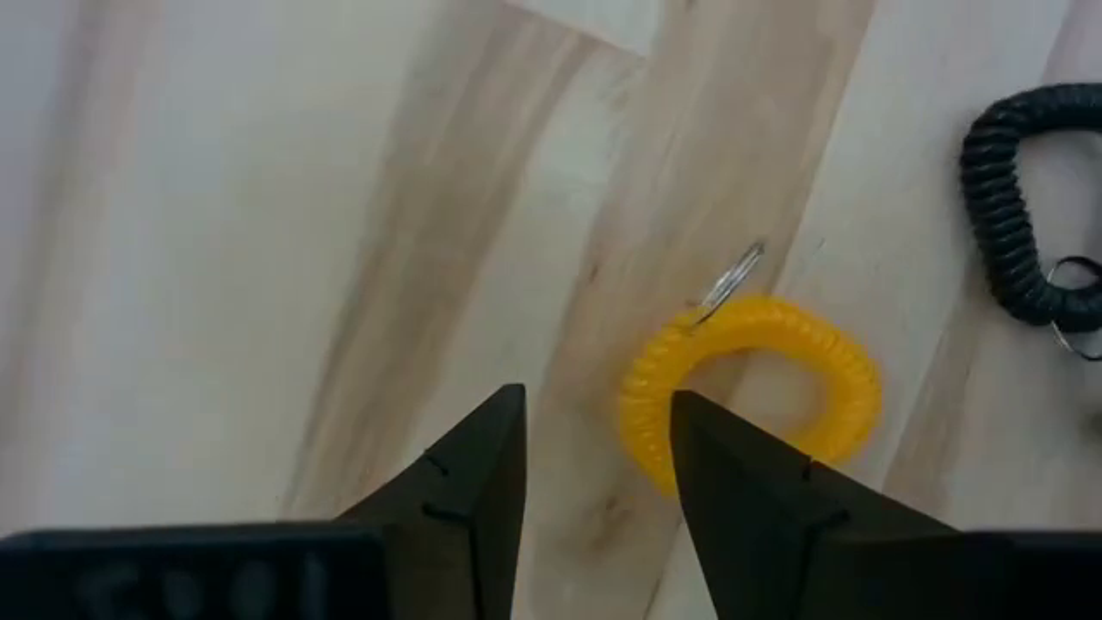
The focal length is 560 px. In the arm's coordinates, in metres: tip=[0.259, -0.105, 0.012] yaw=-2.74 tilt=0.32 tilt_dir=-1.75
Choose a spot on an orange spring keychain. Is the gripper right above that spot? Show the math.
Orange spring keychain: at (725, 326)
Where the gripper would land: (595, 402)
Offset right in the picture ≈ 0.025 m
Offset up in the picture ≈ 0.016 m
Picture right, in the arm's axes = (cos(yaw), sin(yaw)) = (cos(-2.74), sin(-2.74)) = (-0.920, -0.391)
Picture up, in the arm's axes = (-sin(yaw), cos(yaw)) = (0.391, -0.920)
Move = offset right × picture right + offset up × picture up = 0.025 × (-0.920, -0.391) + 0.016 × (0.391, -0.920) = (-0.017, -0.024) m
Goal = tip + move = (0.259, -0.105) + (-0.017, -0.024) = (0.242, -0.129) m
Distance to move = √((-0.017)² + (-0.024)²) = 0.029 m
Lined up (within 0.02 m)? 0.029 ≥ 0.02, so no
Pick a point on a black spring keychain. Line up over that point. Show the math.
Black spring keychain: at (1054, 109)
Where the gripper would land: (595, 402)
Offset right in the picture ≈ 0.096 m
Offset up in the picture ≈ 0.062 m
Picture right, in the arm's axes = (cos(yaw), sin(yaw)) = (cos(-2.74), sin(-2.74)) = (-0.920, -0.391)
Picture up, in the arm's axes = (-sin(yaw), cos(yaw)) = (0.391, -0.920)
Move = offset right × picture right + offset up × picture up = 0.096 × (-0.920, -0.391) + 0.062 × (0.391, -0.920) = (-0.064, -0.095) m
Goal = tip + move = (0.259, -0.105) + (-0.064, -0.095) = (0.195, -0.200) m
Distance to move = √((-0.064)² + (-0.095)²) = 0.115 m
Already lined up (within 0.02 m)? 0.115 ≥ 0.02, so no
